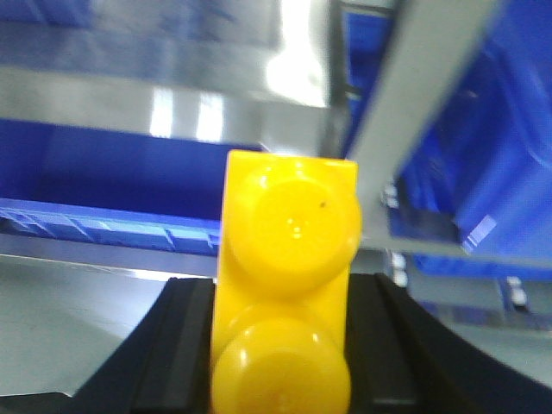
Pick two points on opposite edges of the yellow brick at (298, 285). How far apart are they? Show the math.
Actual span ~ 3.0 cm
Edge pixels: (217, 281), (348, 289)
Span in pixels = sqrt((348 - 217)**2 + (289 - 281)**2) = 131 px
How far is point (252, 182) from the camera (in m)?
0.094
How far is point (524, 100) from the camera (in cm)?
34.5
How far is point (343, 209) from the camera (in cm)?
9.2
